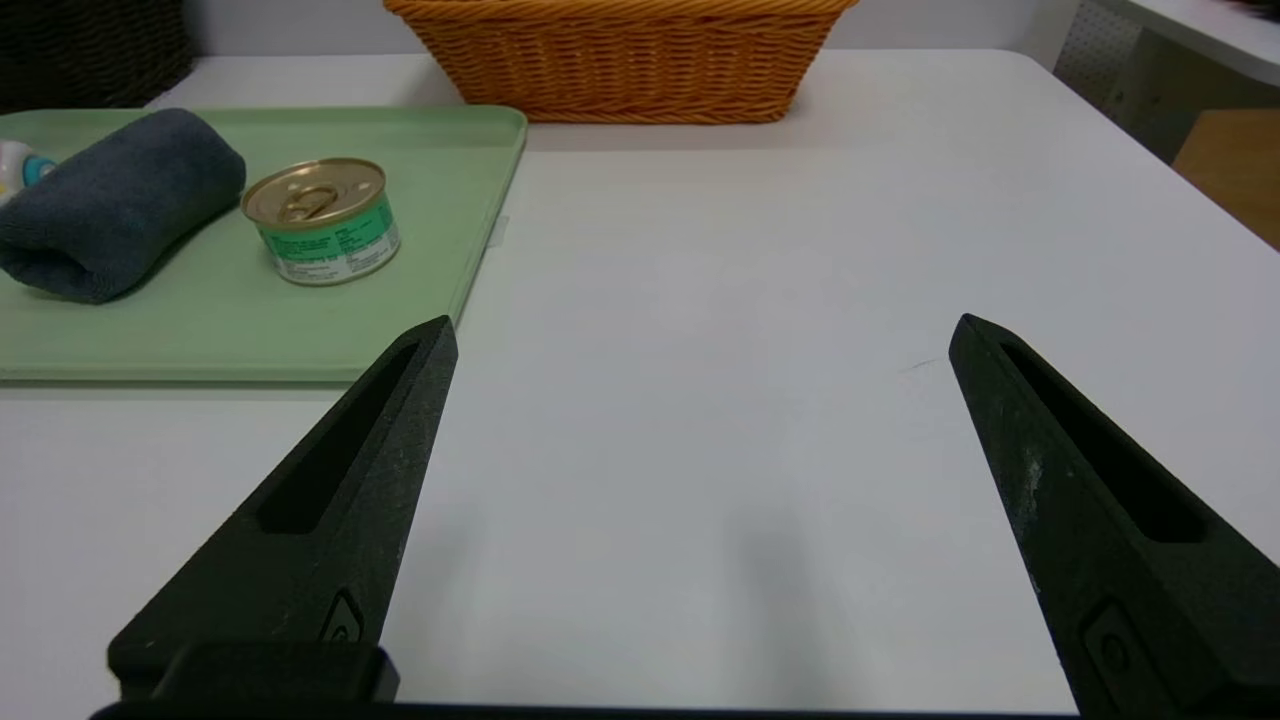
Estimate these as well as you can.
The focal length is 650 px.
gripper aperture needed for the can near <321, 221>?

0.058 m

